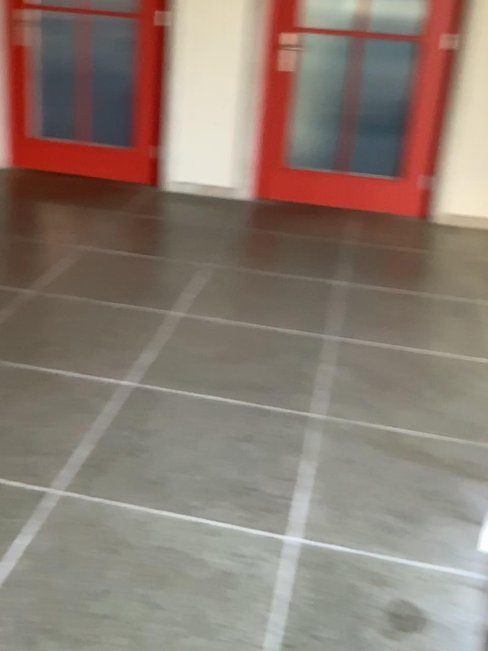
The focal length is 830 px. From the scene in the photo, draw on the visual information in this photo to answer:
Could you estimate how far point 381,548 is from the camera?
7.57ft

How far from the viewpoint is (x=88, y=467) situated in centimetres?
252

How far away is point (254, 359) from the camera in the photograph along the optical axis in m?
3.28

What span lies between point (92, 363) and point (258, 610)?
52.9 inches

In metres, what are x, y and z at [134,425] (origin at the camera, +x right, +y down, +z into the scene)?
(-0.36, 0.33, 2.77)

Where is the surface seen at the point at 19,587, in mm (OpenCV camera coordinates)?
(-543, 630, 2051)

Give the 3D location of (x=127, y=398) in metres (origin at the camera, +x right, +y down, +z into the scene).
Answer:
(-0.41, 0.25, 2.92)

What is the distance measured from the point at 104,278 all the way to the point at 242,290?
660 mm

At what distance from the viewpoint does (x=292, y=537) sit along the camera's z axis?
91.4 inches

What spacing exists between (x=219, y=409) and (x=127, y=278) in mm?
1237

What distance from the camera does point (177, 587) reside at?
82.8 inches

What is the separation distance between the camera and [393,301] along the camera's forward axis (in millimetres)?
3970

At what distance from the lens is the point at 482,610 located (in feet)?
6.98

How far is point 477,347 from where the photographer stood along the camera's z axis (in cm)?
357

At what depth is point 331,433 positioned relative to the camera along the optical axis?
284cm
